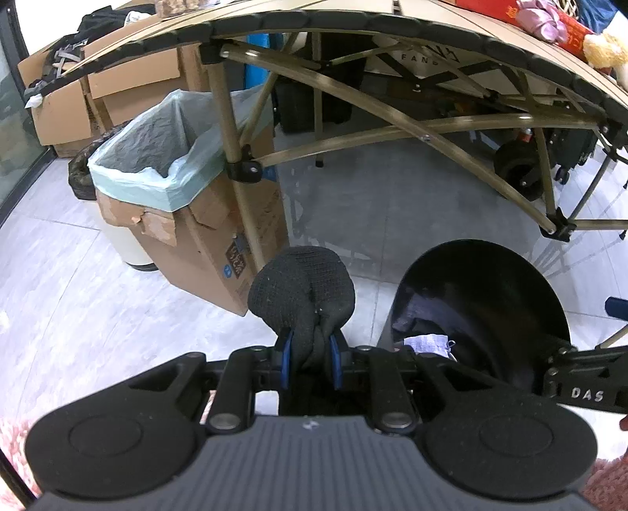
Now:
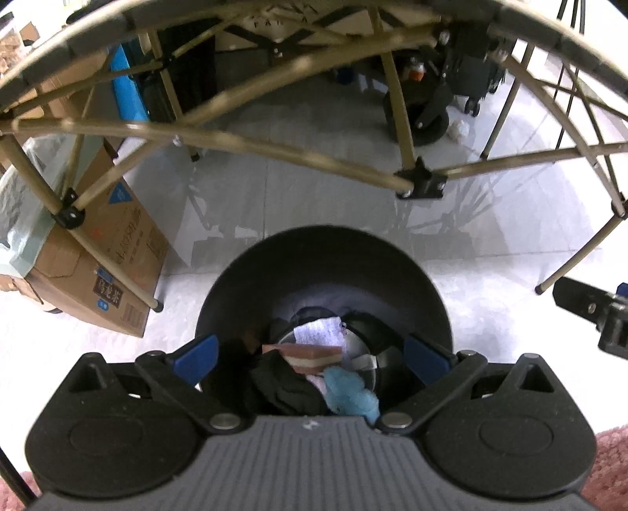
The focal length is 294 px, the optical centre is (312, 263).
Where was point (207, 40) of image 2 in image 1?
[364, 58]
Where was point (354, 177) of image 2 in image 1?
[525, 210]
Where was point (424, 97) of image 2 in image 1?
[532, 159]
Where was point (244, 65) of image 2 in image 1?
[364, 90]
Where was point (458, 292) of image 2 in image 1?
hidden
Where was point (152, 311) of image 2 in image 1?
hidden
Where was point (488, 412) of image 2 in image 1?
on the gripper
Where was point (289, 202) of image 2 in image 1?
[408, 226]
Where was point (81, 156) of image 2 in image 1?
[258, 120]
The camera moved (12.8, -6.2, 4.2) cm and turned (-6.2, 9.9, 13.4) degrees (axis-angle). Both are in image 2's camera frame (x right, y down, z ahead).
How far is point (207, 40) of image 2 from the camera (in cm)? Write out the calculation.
Match in image 1: (364, 58)
Lens distortion: too large to triangulate
Estimated depth ≈ 46.9 cm
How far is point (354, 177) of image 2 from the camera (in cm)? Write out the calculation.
Match in image 1: (525, 210)
Lens distortion: too large to triangulate
Estimated depth ≈ 23.4 cm
